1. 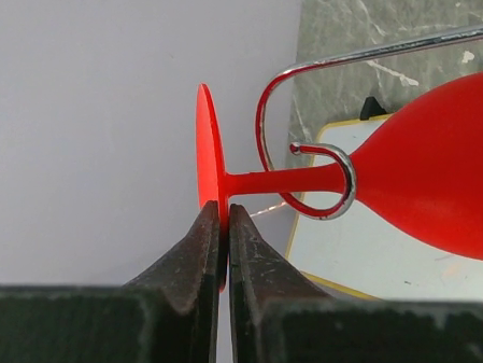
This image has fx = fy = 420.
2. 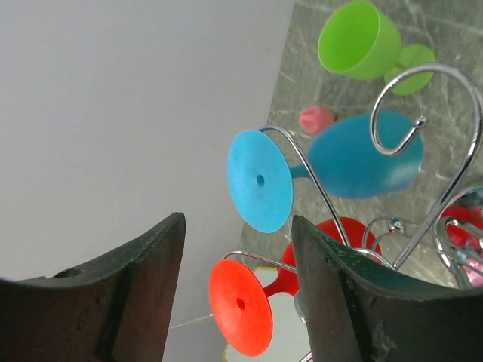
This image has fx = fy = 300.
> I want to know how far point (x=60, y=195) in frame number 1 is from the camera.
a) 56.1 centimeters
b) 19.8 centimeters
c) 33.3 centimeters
a
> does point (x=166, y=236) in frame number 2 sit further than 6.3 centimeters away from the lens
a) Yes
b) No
a
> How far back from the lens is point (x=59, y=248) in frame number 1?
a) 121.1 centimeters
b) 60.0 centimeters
b
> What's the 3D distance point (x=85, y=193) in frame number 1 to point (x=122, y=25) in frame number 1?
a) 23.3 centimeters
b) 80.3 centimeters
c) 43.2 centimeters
a
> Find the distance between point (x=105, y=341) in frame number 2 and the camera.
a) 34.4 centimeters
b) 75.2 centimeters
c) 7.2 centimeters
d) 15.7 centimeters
c
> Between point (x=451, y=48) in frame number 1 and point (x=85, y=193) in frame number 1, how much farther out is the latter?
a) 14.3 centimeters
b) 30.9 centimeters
a
